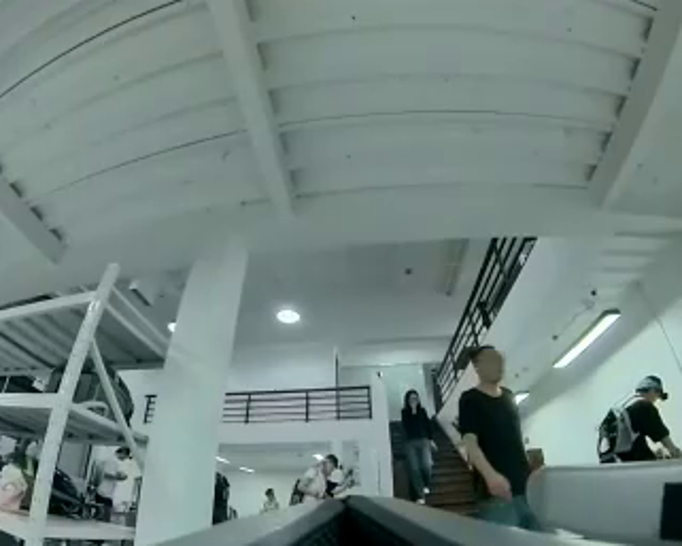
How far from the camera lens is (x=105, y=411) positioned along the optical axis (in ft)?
3.395

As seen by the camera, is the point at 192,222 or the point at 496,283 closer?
the point at 192,222

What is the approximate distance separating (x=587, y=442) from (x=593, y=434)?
0.189m

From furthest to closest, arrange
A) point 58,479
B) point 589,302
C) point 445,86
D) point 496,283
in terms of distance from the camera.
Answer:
point 496,283
point 589,302
point 445,86
point 58,479

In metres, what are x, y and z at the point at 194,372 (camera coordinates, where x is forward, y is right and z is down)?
(1.352, -0.685, 0.445)

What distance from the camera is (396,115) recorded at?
68.58 inches

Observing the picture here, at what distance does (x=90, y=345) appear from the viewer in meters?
0.993

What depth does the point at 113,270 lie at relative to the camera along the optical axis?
1.179m

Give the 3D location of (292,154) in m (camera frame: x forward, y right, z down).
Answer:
(1.903, -0.283, -0.713)

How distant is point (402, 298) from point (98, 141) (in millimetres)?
6721

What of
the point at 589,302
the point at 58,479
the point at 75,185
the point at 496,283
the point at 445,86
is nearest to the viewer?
the point at 58,479

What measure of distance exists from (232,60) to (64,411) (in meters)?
1.535

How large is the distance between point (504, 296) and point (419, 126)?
263.0cm

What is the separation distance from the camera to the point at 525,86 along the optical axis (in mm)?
1566

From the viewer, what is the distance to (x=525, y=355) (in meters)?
3.760

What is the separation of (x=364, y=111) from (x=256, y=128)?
1.918ft

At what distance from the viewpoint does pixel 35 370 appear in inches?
63.62

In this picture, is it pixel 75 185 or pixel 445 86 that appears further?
pixel 75 185

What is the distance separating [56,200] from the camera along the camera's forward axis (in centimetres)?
192.5

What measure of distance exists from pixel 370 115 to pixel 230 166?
2.878 feet

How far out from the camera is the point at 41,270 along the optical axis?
211.2 cm

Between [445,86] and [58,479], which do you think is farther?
[445,86]

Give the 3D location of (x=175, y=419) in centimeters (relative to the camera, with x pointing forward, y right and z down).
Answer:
(119.6, -73.0, 61.6)
